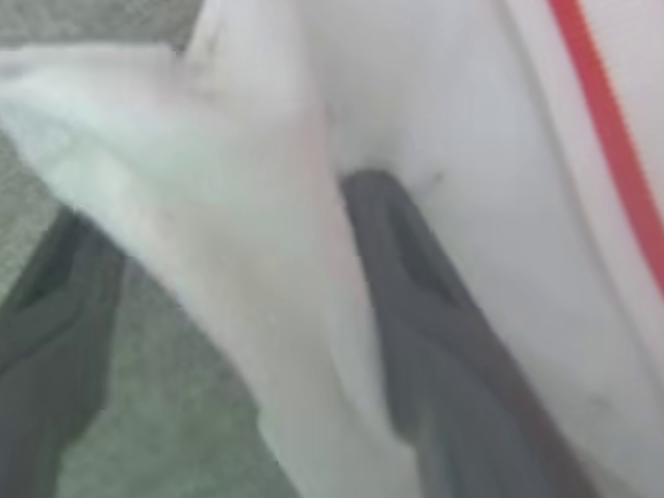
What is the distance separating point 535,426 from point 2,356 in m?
0.050

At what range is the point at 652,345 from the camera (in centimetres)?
9.9

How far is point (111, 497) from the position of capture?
0.346 ft

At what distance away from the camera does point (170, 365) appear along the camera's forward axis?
10.4 centimetres

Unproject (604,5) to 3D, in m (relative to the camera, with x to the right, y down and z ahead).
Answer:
(0.034, -0.031, 0.098)

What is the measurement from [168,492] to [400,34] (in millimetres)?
67

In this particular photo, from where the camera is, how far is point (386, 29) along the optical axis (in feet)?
0.335

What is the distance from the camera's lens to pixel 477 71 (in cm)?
10.2

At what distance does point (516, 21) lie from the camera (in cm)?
9.9

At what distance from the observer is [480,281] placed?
0.340 ft

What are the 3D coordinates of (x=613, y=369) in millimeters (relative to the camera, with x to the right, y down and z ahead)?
(34, 14, 102)

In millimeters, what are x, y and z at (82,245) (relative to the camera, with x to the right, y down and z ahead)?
(-28, 0, 88)

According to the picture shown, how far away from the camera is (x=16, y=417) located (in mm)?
73

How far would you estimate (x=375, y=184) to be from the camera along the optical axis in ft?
0.327
